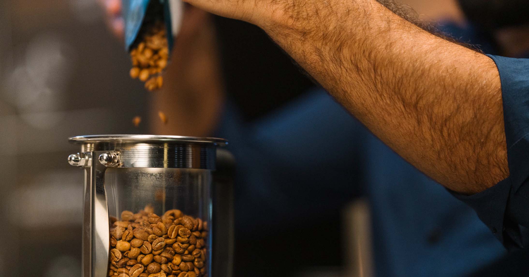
In terms of distance to the camera, between the surface at x=134, y=23 and the canister rim the larger belongs to the surface at x=134, y=23.
Along the camera's viewing axis, the surface at x=523, y=183 is thirty-eight centimetres out.
Looking through the camera, the surface at x=461, y=152 is about forty-one centimetres away.
The scene depth at the surface at x=315, y=47 is forty-three centimetres.
